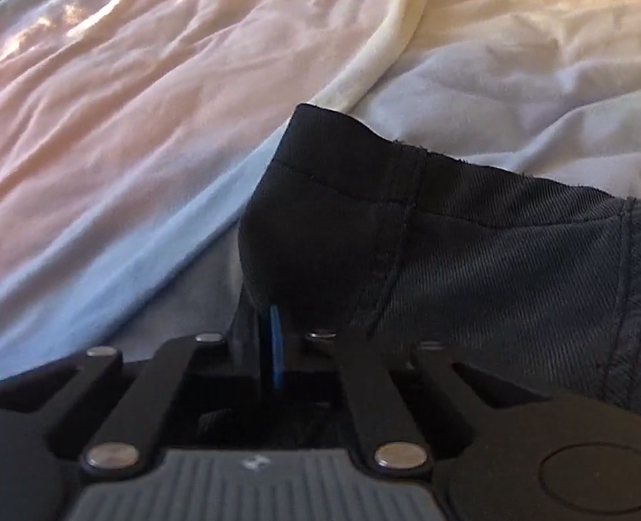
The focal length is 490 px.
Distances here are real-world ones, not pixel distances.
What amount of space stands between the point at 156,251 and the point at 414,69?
15.7 centimetres

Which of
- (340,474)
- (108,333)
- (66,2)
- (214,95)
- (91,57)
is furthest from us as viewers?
(66,2)

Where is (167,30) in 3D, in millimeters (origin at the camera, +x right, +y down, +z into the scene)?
(-108, -165, 316)

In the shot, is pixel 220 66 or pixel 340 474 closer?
pixel 340 474

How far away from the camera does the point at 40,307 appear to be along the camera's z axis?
0.188m

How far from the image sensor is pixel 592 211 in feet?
0.479

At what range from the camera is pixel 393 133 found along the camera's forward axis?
21.5 cm

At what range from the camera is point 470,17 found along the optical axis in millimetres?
268

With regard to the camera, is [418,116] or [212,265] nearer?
[212,265]

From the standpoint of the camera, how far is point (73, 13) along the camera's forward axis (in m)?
0.345

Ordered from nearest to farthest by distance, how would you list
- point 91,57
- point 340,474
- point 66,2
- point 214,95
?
point 340,474 < point 214,95 < point 91,57 < point 66,2

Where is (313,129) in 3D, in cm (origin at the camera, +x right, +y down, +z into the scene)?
(-0.2, -4.5, 16.8)

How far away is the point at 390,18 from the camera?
0.862 ft

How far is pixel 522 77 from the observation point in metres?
0.231

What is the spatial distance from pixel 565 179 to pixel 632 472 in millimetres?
162

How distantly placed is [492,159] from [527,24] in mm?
126

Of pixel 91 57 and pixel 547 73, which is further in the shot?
pixel 91 57

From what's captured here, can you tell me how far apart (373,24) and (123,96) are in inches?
6.34

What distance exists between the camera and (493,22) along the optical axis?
0.261m

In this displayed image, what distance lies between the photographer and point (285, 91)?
25.1 cm

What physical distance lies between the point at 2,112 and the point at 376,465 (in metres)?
0.344

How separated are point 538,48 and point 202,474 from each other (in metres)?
0.275

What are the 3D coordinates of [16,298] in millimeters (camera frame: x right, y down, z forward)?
(-135, 21, 192)
